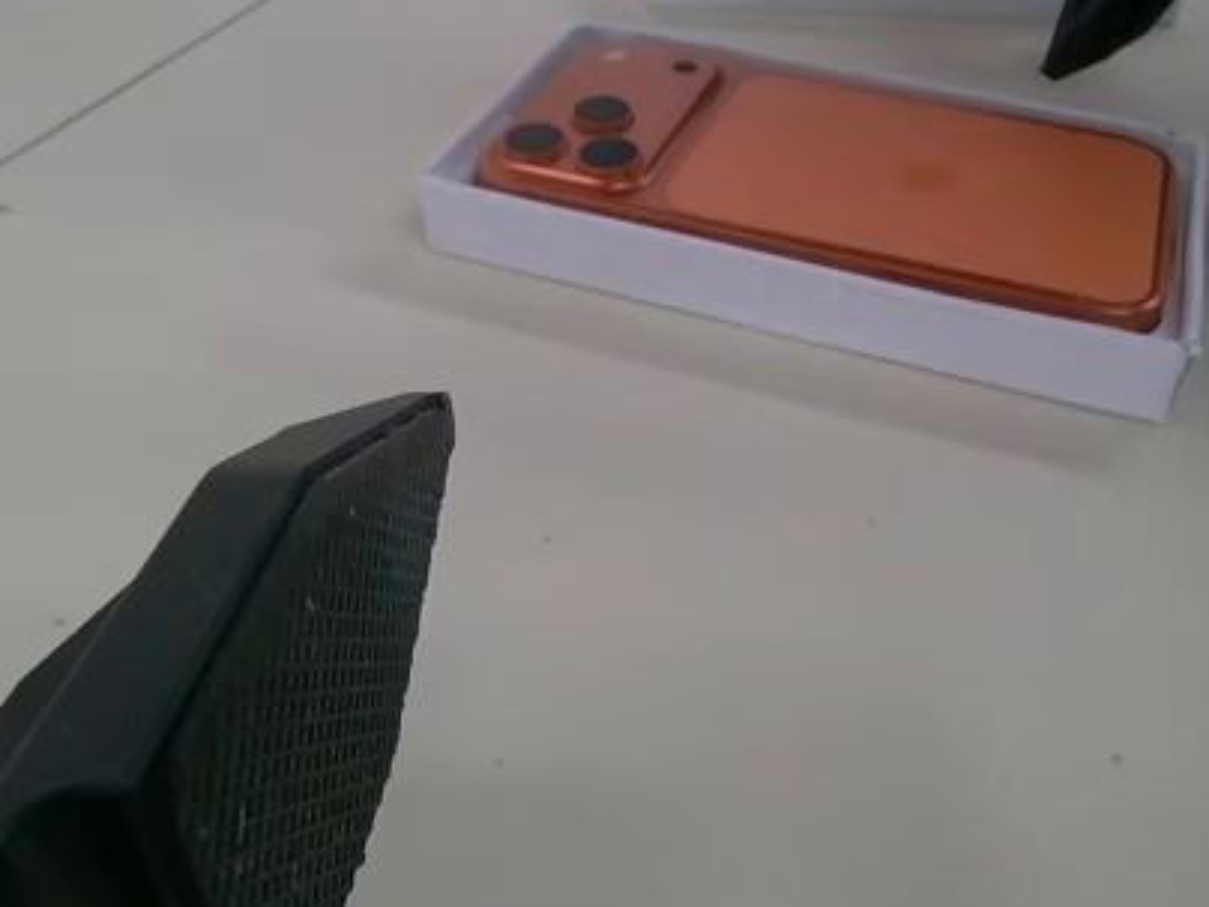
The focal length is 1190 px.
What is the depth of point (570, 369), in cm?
25.7
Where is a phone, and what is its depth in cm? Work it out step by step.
Location: (944, 196)
Opposite edges: (520, 107), (1174, 243)
Apparent size = √((1174 − 520)² + (243 − 107)²) = 668 px
Physical size ≈ 15.9 cm
Distance from the camera = focal length × physical size ÷ apparent size = 1190 × 15.9 ÷ 668 = 28.3 cm
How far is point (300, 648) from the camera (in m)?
0.070
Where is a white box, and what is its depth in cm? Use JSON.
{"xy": [1063, 360], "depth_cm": 24.8}
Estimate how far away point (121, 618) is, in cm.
6.4
